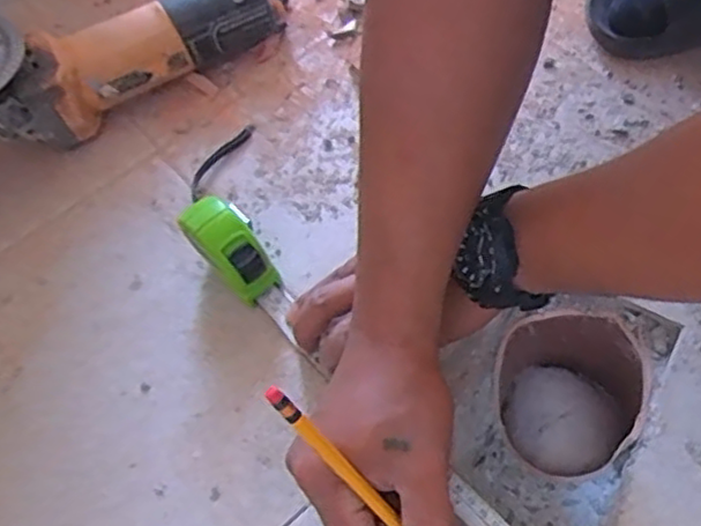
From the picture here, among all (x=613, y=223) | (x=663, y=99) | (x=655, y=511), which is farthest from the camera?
(x=663, y=99)

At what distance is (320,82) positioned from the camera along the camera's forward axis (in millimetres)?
601

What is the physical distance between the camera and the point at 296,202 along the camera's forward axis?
1.796ft

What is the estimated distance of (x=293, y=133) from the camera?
1.904 ft

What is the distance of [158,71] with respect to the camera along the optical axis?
593mm

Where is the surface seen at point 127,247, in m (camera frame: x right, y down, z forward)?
(-0.158, -0.011, 0.554)

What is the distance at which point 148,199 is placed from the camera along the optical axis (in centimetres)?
57.7

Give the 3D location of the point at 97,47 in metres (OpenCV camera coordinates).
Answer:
(-0.184, -0.162, 0.572)

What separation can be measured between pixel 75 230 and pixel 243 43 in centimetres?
20.0

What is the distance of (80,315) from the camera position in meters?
0.537

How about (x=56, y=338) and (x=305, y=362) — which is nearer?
(x=305, y=362)

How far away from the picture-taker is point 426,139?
0.337 meters

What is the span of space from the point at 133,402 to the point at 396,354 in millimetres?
215

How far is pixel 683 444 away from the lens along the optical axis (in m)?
0.401

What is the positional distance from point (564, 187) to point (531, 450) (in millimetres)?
253

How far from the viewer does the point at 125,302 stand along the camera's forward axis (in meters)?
0.532

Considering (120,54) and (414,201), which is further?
(120,54)

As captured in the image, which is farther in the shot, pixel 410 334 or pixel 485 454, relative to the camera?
pixel 485 454

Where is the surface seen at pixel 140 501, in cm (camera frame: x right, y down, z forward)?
(-12.3, 14.4, 45.8)

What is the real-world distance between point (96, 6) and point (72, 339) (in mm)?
339

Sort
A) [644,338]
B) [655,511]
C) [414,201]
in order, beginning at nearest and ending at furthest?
[414,201]
[655,511]
[644,338]

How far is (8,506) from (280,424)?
0.551 feet

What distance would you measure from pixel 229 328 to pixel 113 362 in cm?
7.8
